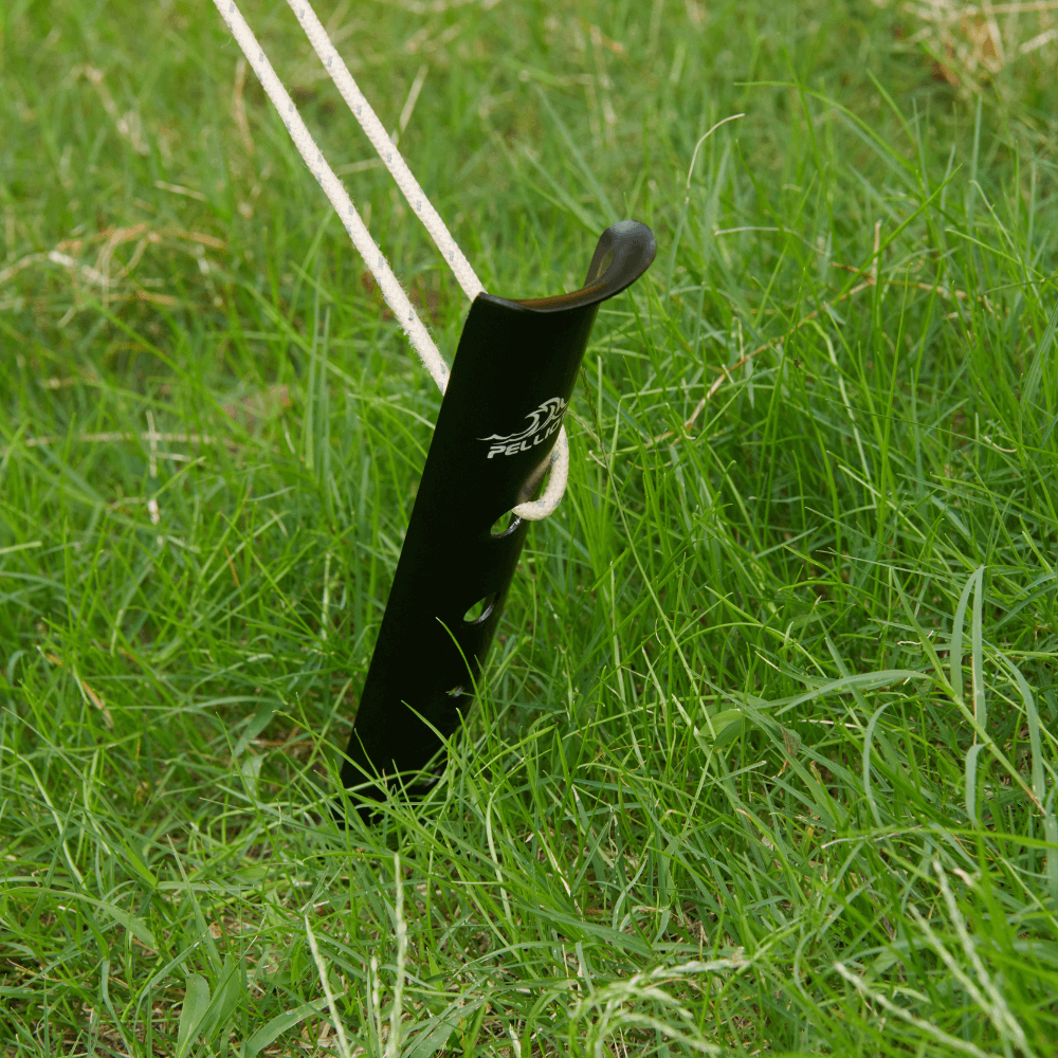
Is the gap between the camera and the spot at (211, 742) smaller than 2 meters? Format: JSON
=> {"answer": true}
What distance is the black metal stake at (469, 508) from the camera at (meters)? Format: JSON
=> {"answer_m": 0.596}
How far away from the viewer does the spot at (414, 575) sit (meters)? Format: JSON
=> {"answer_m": 0.627}
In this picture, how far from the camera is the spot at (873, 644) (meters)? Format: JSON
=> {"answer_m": 0.687}
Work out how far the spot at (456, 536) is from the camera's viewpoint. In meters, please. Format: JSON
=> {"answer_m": 0.606}
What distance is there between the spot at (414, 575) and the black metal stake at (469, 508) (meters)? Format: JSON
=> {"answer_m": 0.048}
